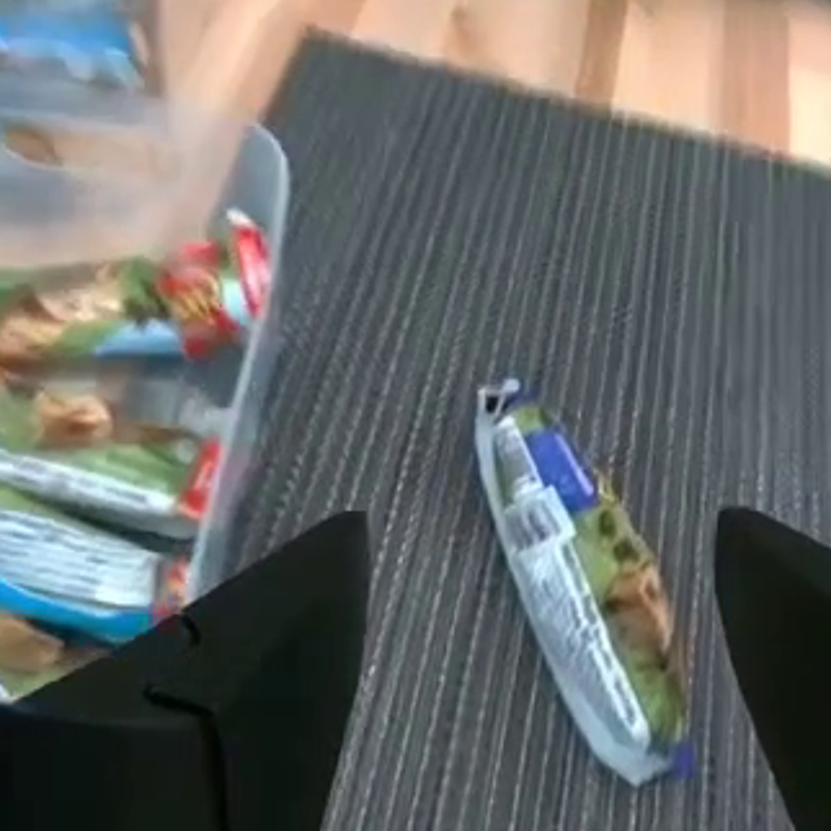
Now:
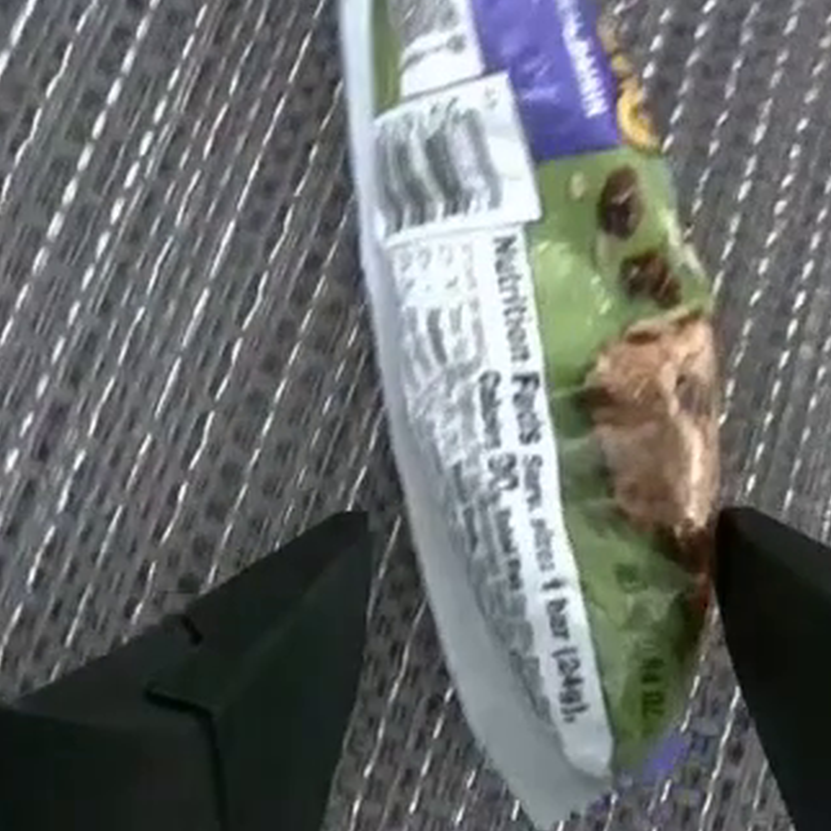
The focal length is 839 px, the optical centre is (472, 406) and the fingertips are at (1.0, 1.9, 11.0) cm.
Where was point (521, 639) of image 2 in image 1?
[606, 702]
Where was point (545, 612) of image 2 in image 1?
[614, 686]
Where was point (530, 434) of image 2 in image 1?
[592, 619]
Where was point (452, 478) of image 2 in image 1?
[558, 647]
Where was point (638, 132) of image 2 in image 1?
[608, 496]
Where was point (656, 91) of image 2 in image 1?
[614, 479]
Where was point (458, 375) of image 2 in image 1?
[558, 602]
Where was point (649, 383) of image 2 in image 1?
[634, 592]
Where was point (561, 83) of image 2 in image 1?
[574, 484]
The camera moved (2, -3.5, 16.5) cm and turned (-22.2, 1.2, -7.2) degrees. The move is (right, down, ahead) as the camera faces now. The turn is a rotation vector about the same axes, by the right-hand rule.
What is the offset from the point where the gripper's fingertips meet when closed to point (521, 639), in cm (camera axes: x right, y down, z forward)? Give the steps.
In image 1: (606, 702)
Lens distortion: small
Without the rotation = (606, 702) rotated by (22.2, -1.2, 7.2) degrees = (565, 378)
Shift in y = 378 - 639 = -261 px
Pixels from centre = 378 - 406 = -28 px
Depth = (focal length * move down - pixels from centre * move ahead) / shift = (839 * (-3.5) - (-28) * 16.5) / (-261) = (-2936.5 - (-462)) / (-261) = -2474.5 / (-261) = 9.5 cm
Right of the camera = (x - centre x) * depth / focal length = (521 - 472) * 9.5 / 839 = 0.6 cm
Down from the camera = (y - centre y) * depth / focal length = (639 - 406) * 9.5 / 839 = 2.6 cm
From the fingertips = (right, down, depth) - fingertips = (0.6, 2.6, 9.5) - (1.0, 1.9, 11.0) = (-0.4, 0.7, -1.5) cm
If I closed now, would that point be between the fingertips? yes
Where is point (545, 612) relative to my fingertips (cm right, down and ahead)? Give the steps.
In image 1: (614, 686)
Lens distortion: small
Without the rotation = (614, 686) rotated by (22.2, -1.2, 7.2) degrees = (575, 365)
Shift in y = 365 - 612 = -247 px
Pixels from centre = 365 - 406 = -41 px
Depth = (focal length * move down - pixels from centre * move ahead) / shift = (839 * (-3.5) - (-41) * 16.5) / (-247) = (-2936.5 - (-676.5)) / (-247) = -2260 / (-247) = 9.1 cm
Right of the camera = (x - centre x) * depth / focal length = (545 - 472) * 9.1 / 839 = 0.8 cm
Down from the camera = (y - centre y) * depth / focal length = (612 - 406) * 9.1 / 839 = 2.2 cm
From the fingertips = (right, down, depth) - fingertips = (0.8, 2.2, 9.1) - (1.0, 1.9, 11.0) = (-0.2, 0.3, -1.9) cm
If I closed now, would that point be between the fingertips? yes
